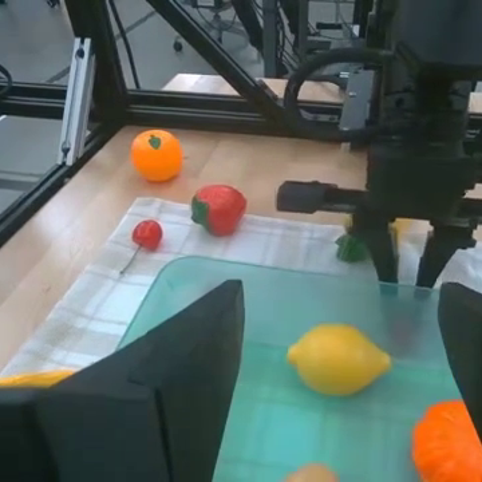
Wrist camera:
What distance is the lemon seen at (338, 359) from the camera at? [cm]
25.7 cm

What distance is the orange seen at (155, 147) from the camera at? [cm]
43.9 cm

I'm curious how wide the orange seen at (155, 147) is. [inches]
2.0 in

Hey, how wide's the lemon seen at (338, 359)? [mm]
46 mm

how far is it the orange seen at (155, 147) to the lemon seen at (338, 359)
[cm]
29.6 cm

